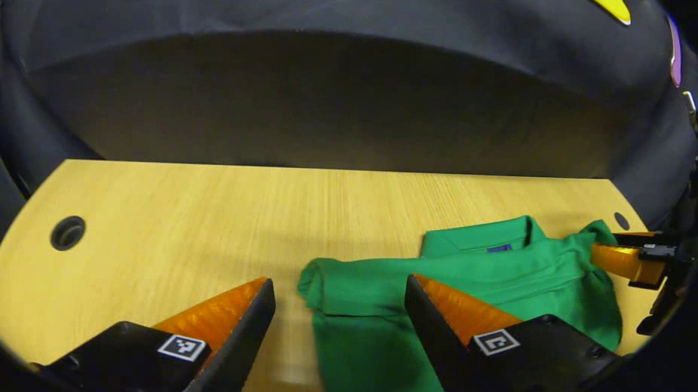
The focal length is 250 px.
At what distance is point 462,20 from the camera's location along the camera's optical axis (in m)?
0.120

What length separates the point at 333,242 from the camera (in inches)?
7.98

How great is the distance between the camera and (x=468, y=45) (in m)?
0.139

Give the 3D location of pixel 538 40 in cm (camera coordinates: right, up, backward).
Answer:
(16.8, 15.4, -12.0)

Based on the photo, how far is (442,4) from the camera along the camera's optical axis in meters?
0.111

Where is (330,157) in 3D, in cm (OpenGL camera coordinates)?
(-1.9, 4.4, -24.2)

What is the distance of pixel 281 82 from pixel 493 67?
0.181 metres

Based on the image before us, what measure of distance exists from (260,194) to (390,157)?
13.8 centimetres

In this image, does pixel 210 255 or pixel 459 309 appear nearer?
pixel 459 309

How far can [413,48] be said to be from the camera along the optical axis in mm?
146

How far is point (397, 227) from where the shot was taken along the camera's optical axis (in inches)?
8.61

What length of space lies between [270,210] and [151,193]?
0.509 feet

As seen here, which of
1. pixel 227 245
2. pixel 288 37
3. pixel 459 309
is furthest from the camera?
pixel 227 245

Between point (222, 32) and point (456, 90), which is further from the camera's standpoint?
point (456, 90)

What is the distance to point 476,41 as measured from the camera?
13.5 cm

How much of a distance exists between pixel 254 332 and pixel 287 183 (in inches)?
6.64

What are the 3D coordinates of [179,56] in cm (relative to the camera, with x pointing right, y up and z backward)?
(-14.3, 12.5, -13.0)

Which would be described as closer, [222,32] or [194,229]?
[222,32]

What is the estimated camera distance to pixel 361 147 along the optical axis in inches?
9.16

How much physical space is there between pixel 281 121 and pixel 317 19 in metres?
0.105

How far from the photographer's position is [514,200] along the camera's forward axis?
257 mm

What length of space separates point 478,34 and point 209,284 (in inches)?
12.31

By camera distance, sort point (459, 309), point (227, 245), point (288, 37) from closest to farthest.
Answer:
point (459, 309)
point (288, 37)
point (227, 245)
